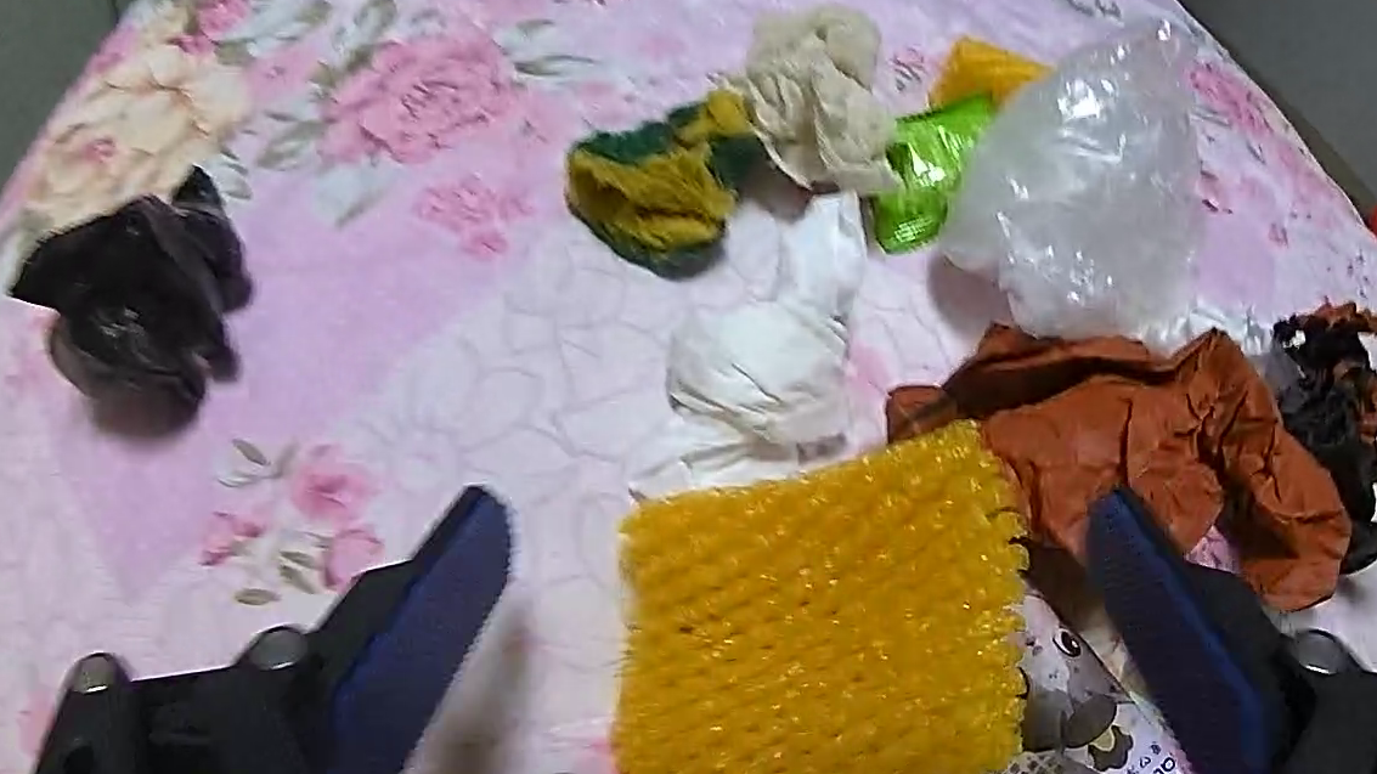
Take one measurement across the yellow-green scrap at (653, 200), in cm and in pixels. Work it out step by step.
Actual span ≈ 5.1 cm
Endpoints: (585, 225), (747, 166)
Apparent span = sqrt((747 - 585)^2 + (225 - 166)^2) = 172 px
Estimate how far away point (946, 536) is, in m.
0.105
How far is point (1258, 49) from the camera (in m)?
1.968
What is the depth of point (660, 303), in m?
0.202
